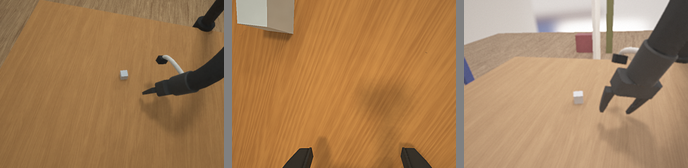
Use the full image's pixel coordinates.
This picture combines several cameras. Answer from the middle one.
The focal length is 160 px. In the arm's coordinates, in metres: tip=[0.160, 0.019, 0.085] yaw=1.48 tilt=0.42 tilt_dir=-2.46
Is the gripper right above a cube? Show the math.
Cube: at (265, 9)
Going straight down, the gripper lands at: (364, 138)
Offset right in the image ≈ -0.063 m
Offset up in the image ≈ 0.098 m
Image right, in the arm's axes = (cos(yaw), sin(yaw)) = (cos(1.48), sin(1.48)) = (0.091, 0.996)
Image up, in the arm's axes = (-sin(yaw), cos(yaw)) = (-0.996, 0.091)
Move = offset right × image right + offset up × image up = -0.063 × (0.091, 0.996) + 0.098 × (-0.996, 0.091) = (-0.103, -0.054) m
Target = tip + move = (0.160, 0.019) + (-0.103, -0.054) = (0.057, -0.035) m
Length of the move = √((-0.103)² + (-0.054)²) = 0.116 m
Lined up (within 0.02 m)? 0.116 ≥ 0.02, so no
